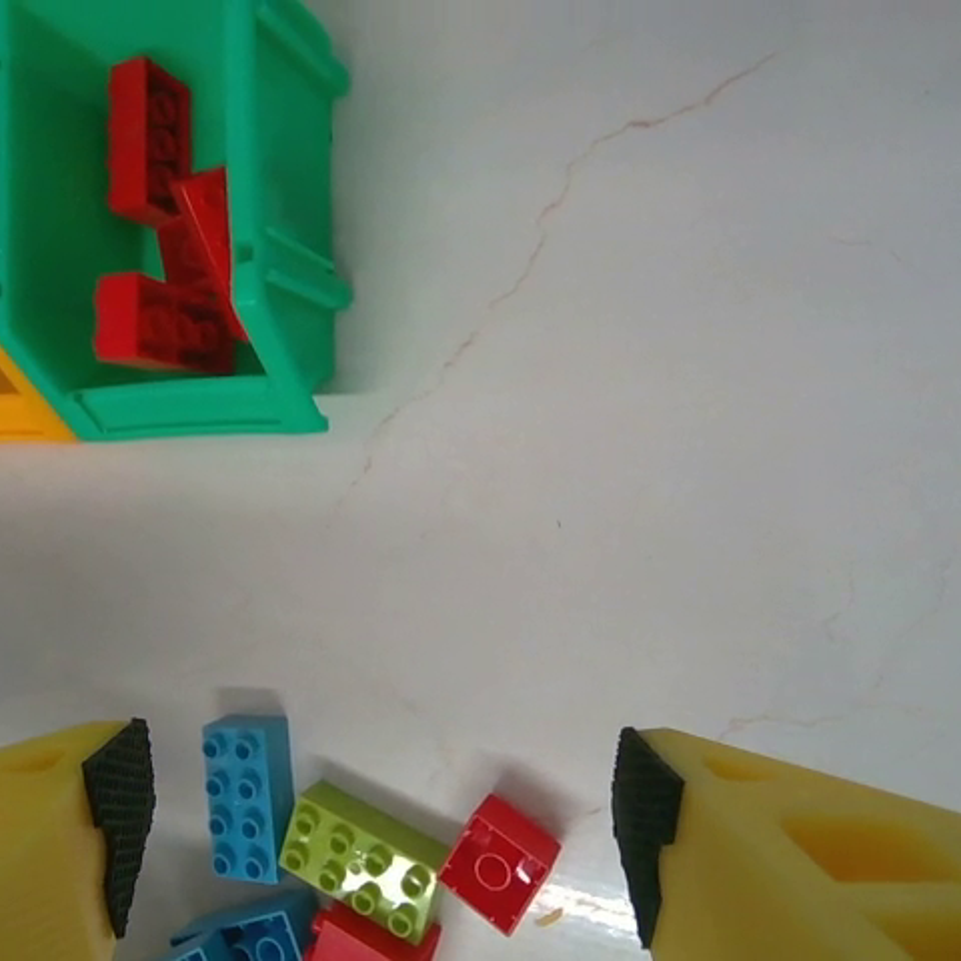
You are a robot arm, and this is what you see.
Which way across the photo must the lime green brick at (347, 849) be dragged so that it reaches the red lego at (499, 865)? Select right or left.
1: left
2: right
2: right
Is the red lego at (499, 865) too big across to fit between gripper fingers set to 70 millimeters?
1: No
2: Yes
1: No
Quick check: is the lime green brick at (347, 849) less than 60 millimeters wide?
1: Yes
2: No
1: Yes
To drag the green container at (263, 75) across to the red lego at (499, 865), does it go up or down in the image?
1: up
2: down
2: down
